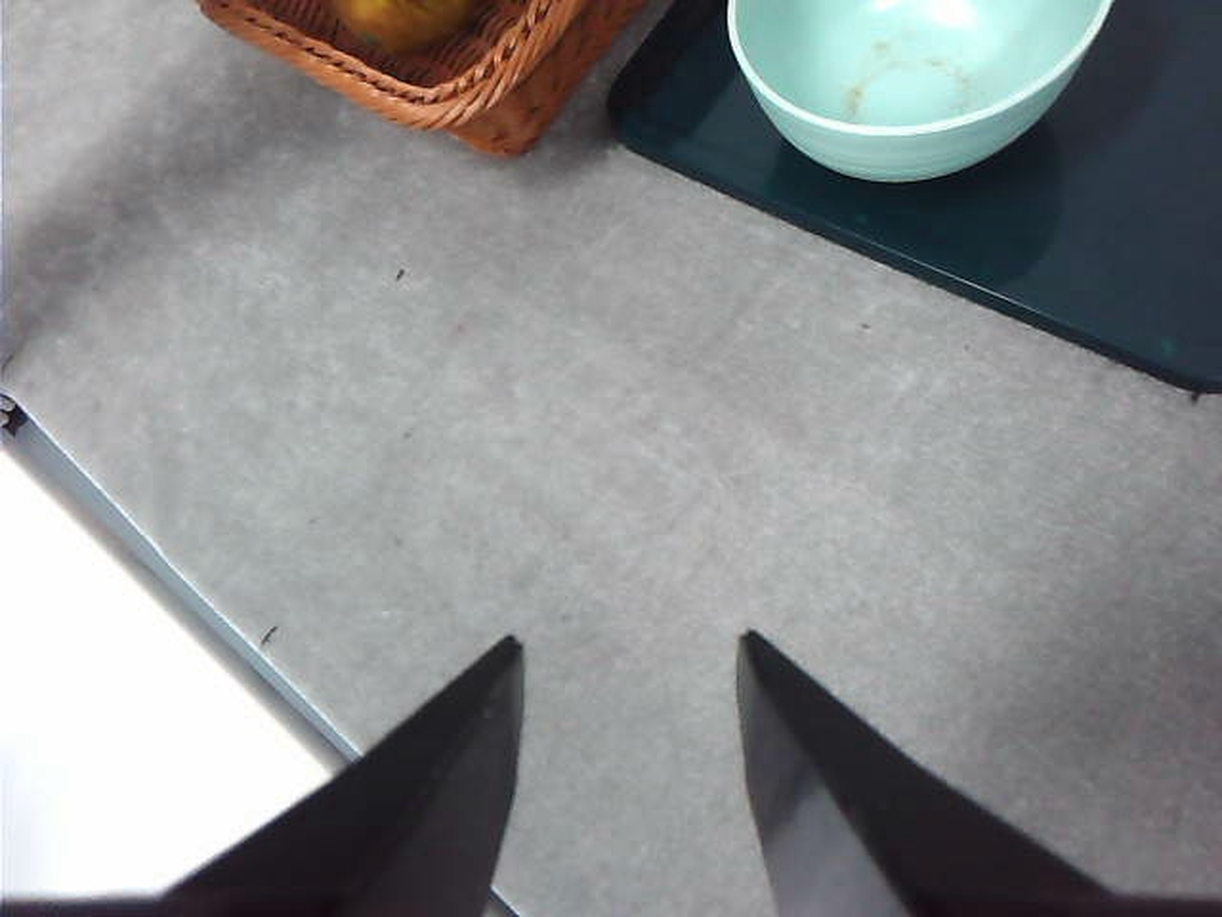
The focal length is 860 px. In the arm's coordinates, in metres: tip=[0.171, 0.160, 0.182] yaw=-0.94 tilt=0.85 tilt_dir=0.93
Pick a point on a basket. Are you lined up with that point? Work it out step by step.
Basket: pixel (499, 81)
Where the gripper would land if lowered straight down: (794, 767)
Offset right in the picture ≈ -0.078 m
Offset up in the picture ≈ 0.232 m
Picture right, in the arm's axes = (cos(yaw), sin(yaw)) = (cos(-0.94), sin(-0.94)) = (0.590, -0.808)
Picture up, in the arm's axes = (-sin(yaw), cos(yaw)) = (0.808, 0.590)
Move = offset right * picture right + offset up * picture up = -0.078 * (0.590, -0.808) + 0.232 * (0.808, 0.590) = (0.141, 0.200) m
Goal = tip + move = (0.171, 0.160) + (0.141, 0.200) = (0.312, 0.360) m
Length of the move = sqrt(0.141^2 + 0.200^2) = 0.245 m
Lined up (within 0.02 m)? 0.245 >= 0.02, so no
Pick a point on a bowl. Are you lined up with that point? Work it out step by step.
Bowl: pixel (892, 90)
Where the gripper would land if lowered straight down: (794, 767)
Offset right in the picture ≈ 0.058 m
Offset up in the picture ≈ 0.242 m
Picture right, in the arm's axes = (cos(yaw), sin(yaw)) = (cos(-0.94), sin(-0.94)) = (0.590, -0.808)
Picture up, in the arm's axes = (-sin(yaw), cos(yaw)) = (0.808, 0.590)
Move = offset right * picture right + offset up * picture up = 0.058 * (0.590, -0.808) + 0.242 * (0.808, 0.590) = (0.230, 0.096) m
Goal = tip + move = (0.171, 0.160) + (0.230, 0.096) = (0.401, 0.256) m
Length of the move = sqrt(0.230^2 + 0.096^2) = 0.249 m
Lined up (within 0.02 m)? 0.249 >= 0.02, so no
